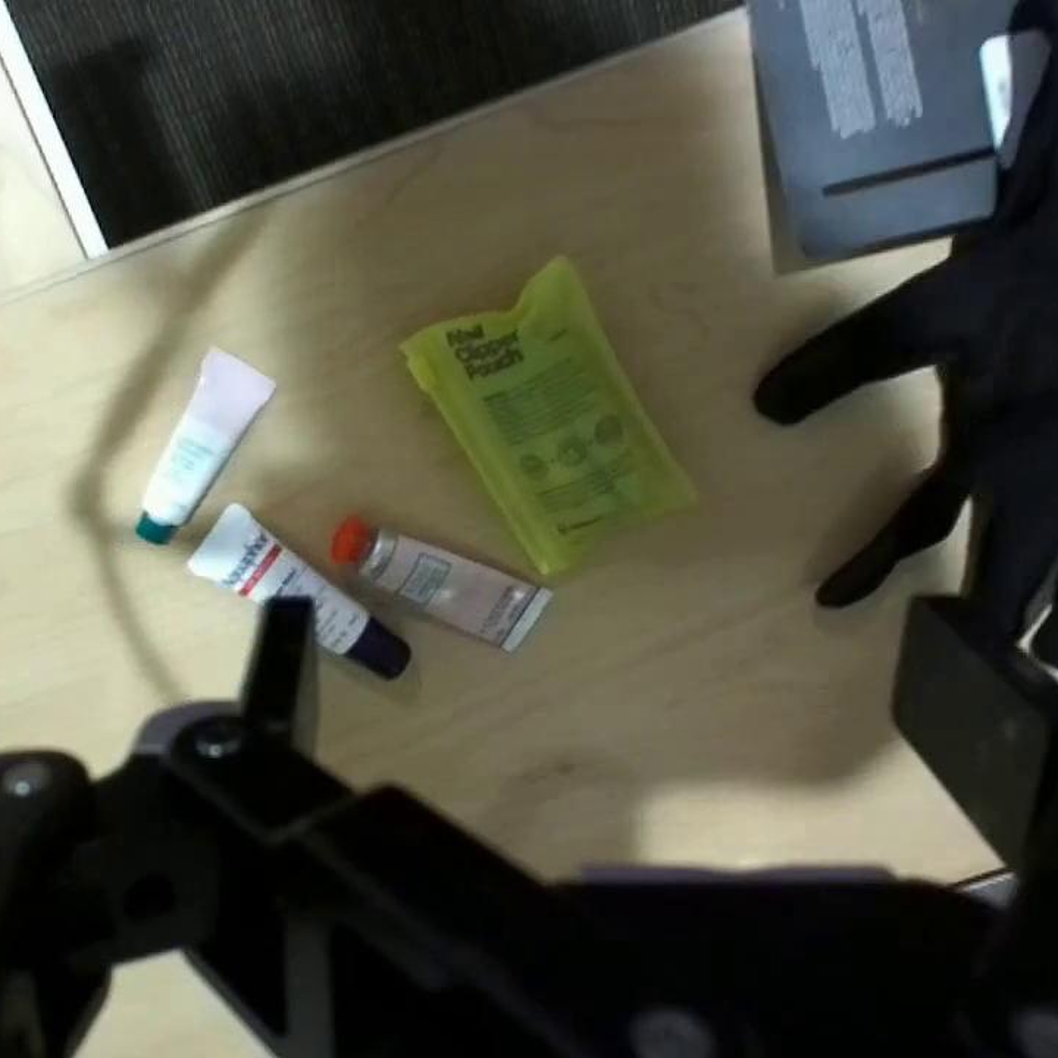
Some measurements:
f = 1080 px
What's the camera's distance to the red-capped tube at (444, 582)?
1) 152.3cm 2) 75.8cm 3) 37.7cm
3) 37.7cm
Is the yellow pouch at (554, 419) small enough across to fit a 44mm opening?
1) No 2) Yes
1) No
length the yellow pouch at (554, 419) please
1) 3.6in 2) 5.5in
1) 3.6in
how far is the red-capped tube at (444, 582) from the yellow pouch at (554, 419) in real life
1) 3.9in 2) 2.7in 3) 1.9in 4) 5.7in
2) 2.7in
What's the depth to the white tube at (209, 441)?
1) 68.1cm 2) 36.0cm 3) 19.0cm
2) 36.0cm
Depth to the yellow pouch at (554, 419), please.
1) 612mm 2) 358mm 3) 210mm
2) 358mm
